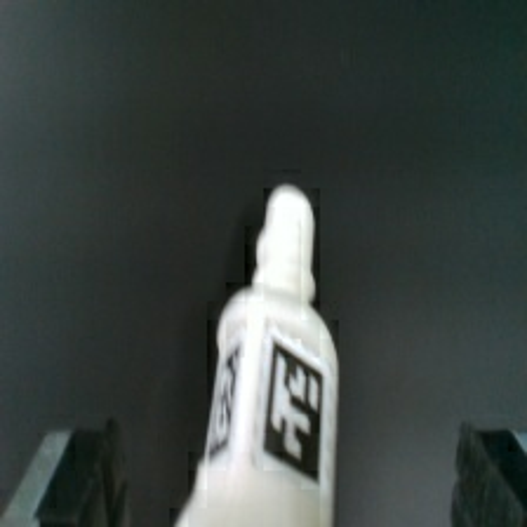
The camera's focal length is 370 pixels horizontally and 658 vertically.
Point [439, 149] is 0 inches above the table.
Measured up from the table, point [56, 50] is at 0 inches.
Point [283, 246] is 1 inch above the table.
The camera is 6 inches above the table.
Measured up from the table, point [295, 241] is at 1 inch.
